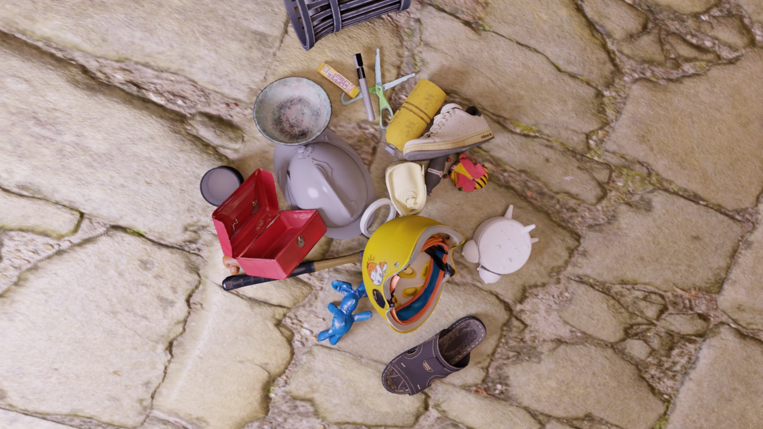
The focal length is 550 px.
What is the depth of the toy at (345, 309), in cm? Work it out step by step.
Opposite edges: (335, 280), (335, 344)
Actual size across the view: about 14.1 cm
Size in the image = 344 - 280 = 64 px
Depth = focal length * actual size / size in the image = 550 * 14.1 / 64 = 121.2 cm
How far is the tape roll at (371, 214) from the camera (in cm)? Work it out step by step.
Opposite edges: (359, 228), (393, 203)
Actual size across the view: about 9.0 cm
Size in the image = sqrt((393 - 359)^2 + (228 - 203)^2) = 42 px
Depth = focal length * actual size / size in the image = 550 * 9.0 / 42 = 117.9 cm
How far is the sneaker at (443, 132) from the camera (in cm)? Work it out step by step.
Opposite edges: (402, 153), (488, 125)
Actual size across the view: about 18.7 cm
Size in the image = sqrt((488 - 402)^2 + (153 - 125)^2) = 90 px
Depth = focal length * actual size / size in the image = 550 * 18.7 / 90 = 114.3 cm
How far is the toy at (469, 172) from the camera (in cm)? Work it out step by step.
Opposite edges: (451, 165), (485, 185)
Actual size across the view: about 8.6 cm
Size in the image = sqrt((485 - 451)^2 + (185 - 165)^2) = 39 px
Depth = focal length * actual size / size in the image = 550 * 8.6 / 39 = 121.3 cm
